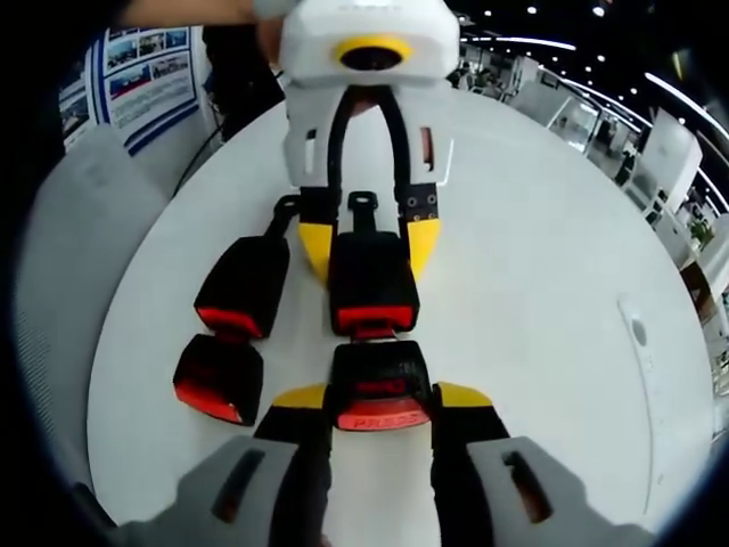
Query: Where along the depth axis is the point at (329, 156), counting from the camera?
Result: 12 cm
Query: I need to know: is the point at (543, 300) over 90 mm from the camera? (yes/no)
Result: yes
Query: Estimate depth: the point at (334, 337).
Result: 15 cm
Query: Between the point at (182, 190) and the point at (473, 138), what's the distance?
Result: 54 cm
